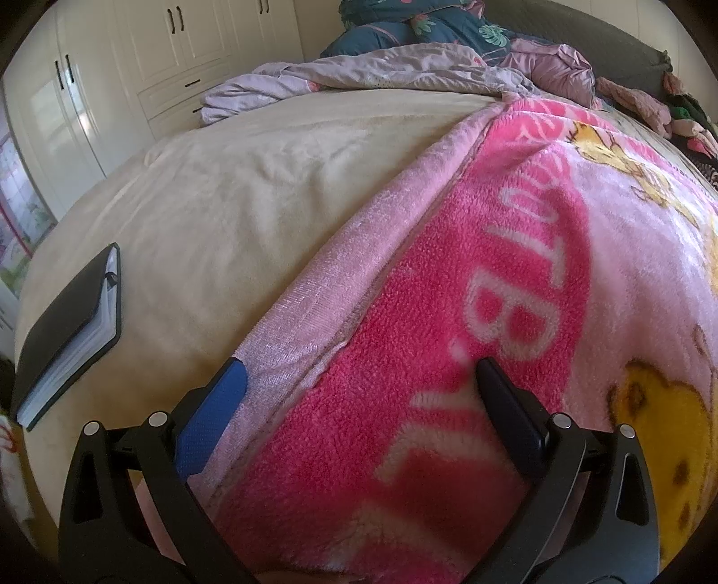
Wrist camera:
Tell me: point <320, 137> or point <136, 329>, which is nearer the camera?
point <136, 329>
How do point <428, 121> and point <272, 114> compare, which is closer to the camera?
point <428, 121>
I want to know how far point <428, 121> is from point <453, 257>. Give it in centimetres. Round it.
27 centimetres
